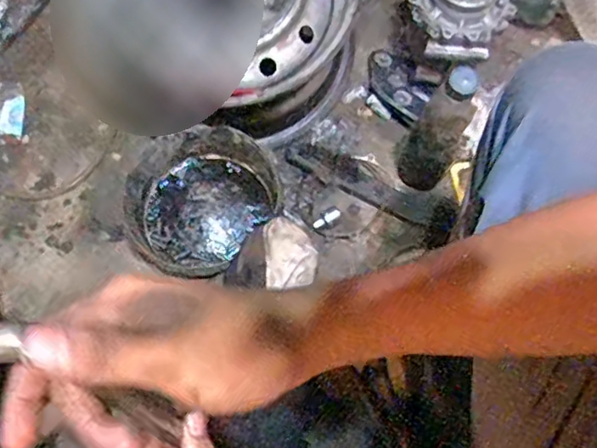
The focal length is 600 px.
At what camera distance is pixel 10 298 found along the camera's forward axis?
0.789 meters

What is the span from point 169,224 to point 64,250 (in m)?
0.153

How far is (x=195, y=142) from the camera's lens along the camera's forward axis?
80.5cm

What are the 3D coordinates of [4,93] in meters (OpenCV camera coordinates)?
(-0.407, -0.180, 0.849)

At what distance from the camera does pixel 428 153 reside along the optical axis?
0.825 m

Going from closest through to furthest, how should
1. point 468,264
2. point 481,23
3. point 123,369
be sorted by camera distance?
point 123,369 → point 468,264 → point 481,23

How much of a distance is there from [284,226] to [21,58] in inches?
17.91

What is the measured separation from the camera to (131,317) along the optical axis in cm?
24.6

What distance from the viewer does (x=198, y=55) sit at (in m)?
0.765

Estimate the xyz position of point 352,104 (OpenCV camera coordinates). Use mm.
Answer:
(76, -166, 846)

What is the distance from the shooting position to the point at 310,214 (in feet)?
2.621

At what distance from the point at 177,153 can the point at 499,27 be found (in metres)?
0.441

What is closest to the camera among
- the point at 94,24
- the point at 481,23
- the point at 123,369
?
the point at 123,369

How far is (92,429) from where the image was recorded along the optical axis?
26.6 cm

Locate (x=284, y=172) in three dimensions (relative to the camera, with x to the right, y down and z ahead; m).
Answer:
(-0.017, -0.066, 0.792)

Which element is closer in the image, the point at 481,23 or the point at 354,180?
the point at 481,23

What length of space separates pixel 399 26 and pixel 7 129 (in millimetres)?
554

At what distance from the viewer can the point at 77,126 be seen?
2.753 feet

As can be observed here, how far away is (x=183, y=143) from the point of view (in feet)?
2.656

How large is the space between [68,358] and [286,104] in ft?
2.136

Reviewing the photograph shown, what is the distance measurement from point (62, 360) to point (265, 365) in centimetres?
8.0

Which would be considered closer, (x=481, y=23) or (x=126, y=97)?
(x=481, y=23)
